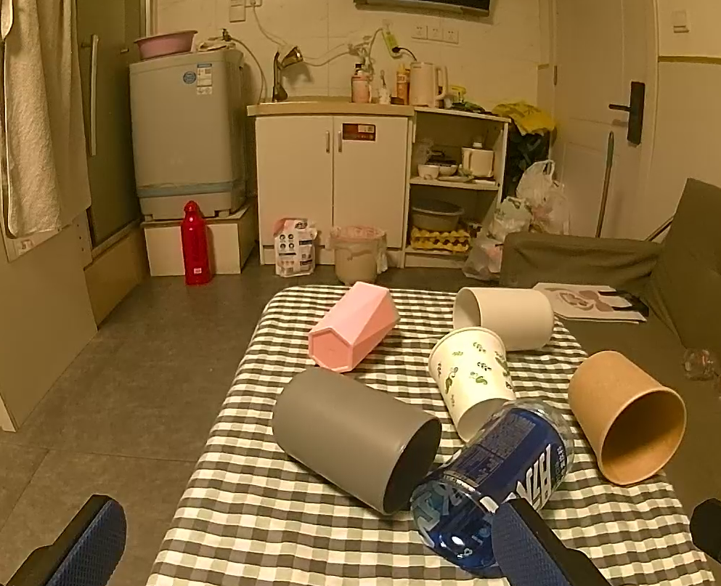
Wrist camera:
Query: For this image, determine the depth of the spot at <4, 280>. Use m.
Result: about 0.95 metres
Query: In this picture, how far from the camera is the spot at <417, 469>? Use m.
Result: about 0.27 metres
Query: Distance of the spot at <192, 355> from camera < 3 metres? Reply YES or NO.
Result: YES
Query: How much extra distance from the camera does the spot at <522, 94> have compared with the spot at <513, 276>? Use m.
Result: about 0.97 metres
